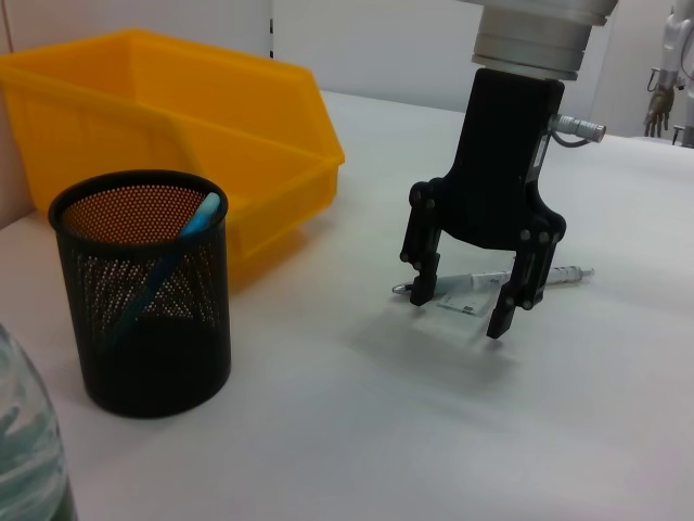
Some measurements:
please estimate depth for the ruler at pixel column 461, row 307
Around 17.4 in.
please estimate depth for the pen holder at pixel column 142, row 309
Around 12.3 in.
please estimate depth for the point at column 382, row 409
Around 14.0 in.
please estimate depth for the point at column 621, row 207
Around 23.2 in.
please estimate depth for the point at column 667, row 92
Around 84.8 in.
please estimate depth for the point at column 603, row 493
Around 12.4 in.
